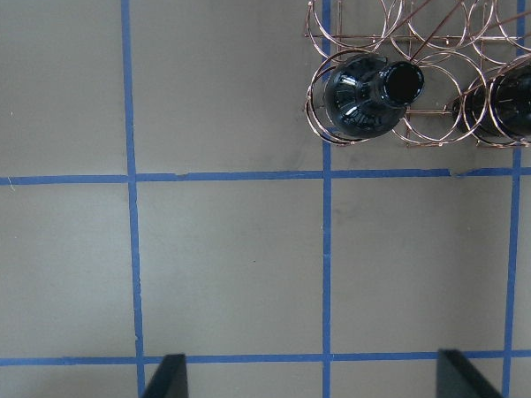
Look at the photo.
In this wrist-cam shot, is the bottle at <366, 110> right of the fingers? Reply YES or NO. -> YES.
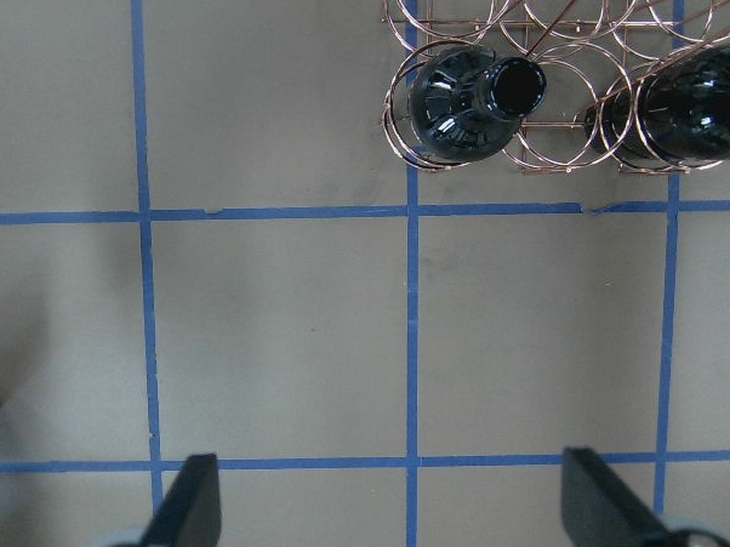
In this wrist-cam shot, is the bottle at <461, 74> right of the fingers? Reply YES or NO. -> YES.
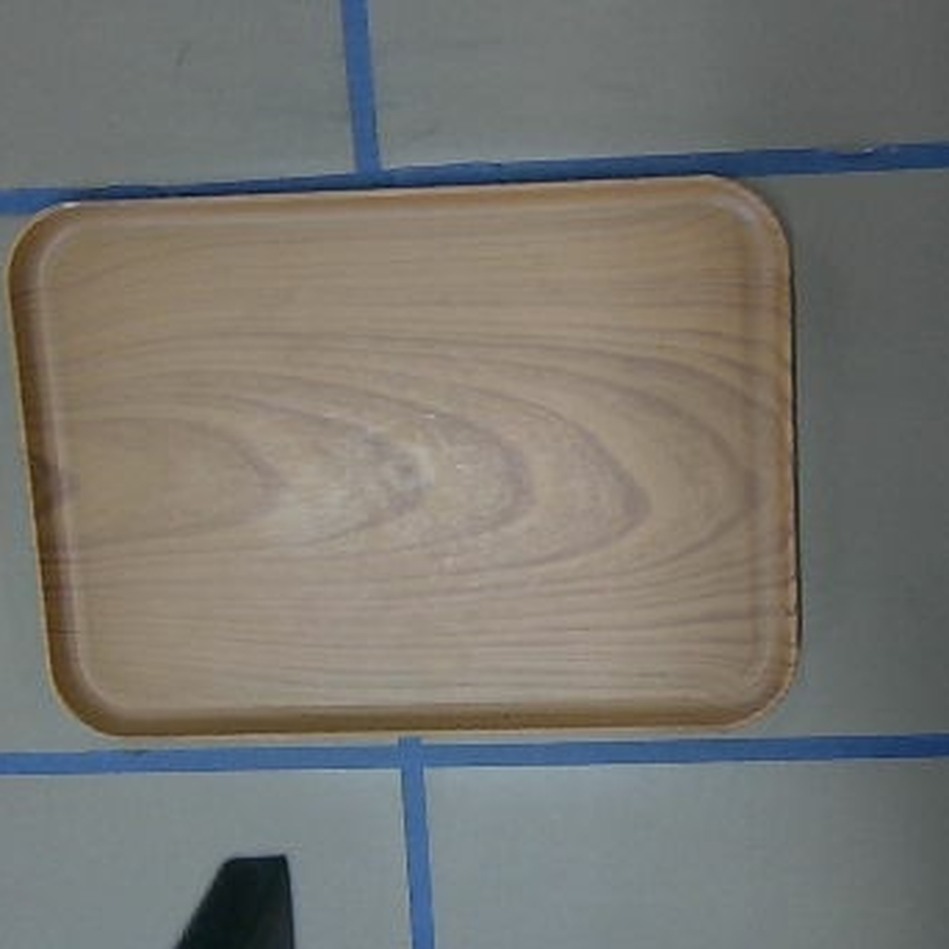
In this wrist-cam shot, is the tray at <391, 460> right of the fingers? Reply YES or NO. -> NO.
